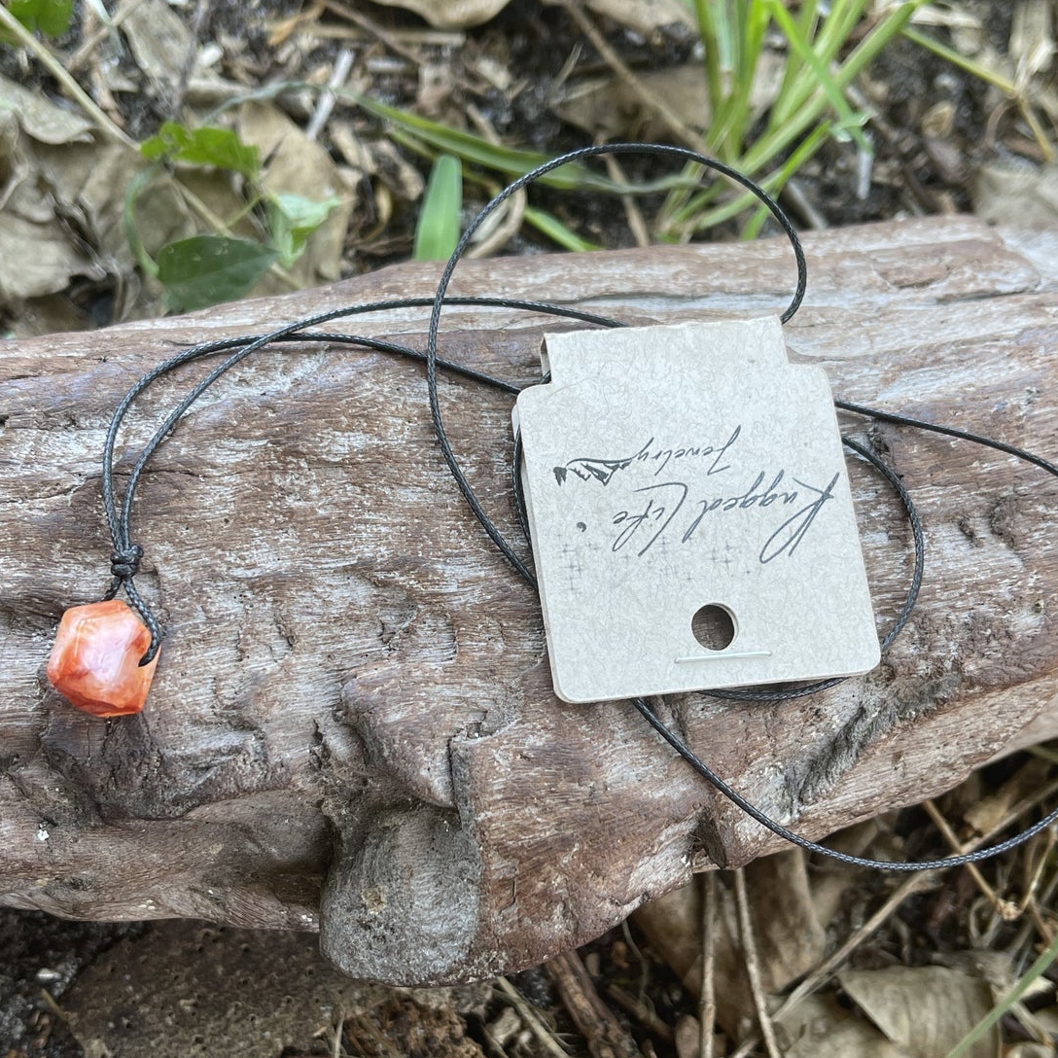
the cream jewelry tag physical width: 5 cm.
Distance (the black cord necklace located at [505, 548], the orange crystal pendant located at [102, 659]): 6 cm.
